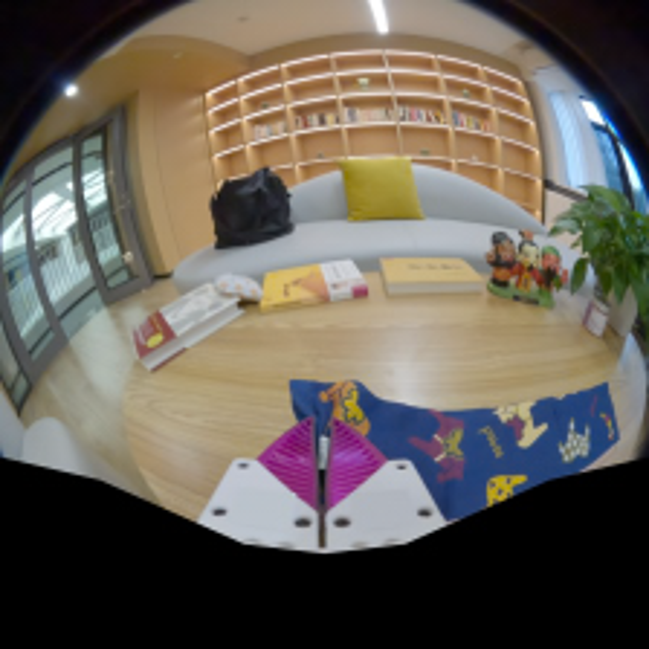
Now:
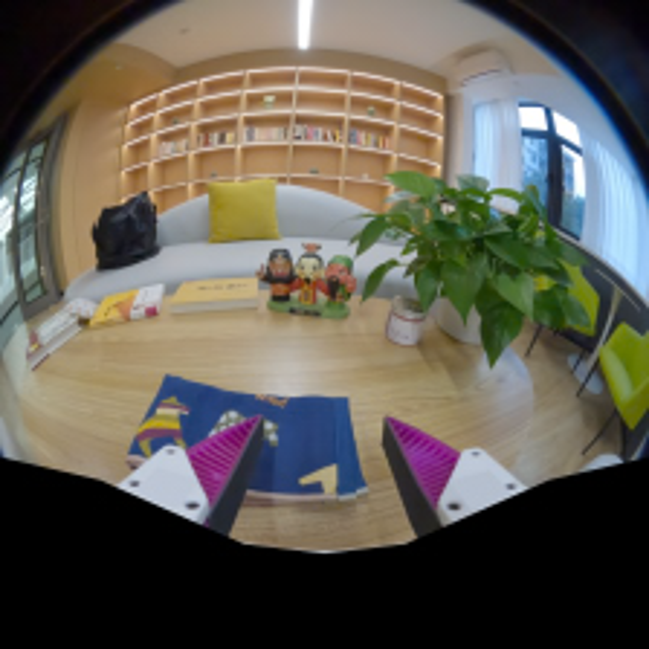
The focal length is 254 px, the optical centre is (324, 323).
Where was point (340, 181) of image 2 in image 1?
[453, 163]
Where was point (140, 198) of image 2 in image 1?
[262, 173]
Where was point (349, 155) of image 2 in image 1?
[456, 137]
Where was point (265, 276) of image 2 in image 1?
[493, 260]
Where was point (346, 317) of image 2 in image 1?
[554, 306]
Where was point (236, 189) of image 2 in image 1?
[372, 166]
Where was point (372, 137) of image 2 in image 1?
[473, 120]
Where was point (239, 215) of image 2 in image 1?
[380, 194]
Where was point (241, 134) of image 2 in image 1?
[343, 116]
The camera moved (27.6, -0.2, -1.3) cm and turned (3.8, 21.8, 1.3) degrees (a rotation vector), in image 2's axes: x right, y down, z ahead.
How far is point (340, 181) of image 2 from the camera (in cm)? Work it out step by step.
In image 1: (453, 163)
Lens distortion: too large to triangulate
Estimated depth: about 248.4 cm
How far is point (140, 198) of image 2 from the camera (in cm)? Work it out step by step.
In image 1: (262, 173)
Lens distortion: too large to triangulate
Estimated depth: about 90.4 cm
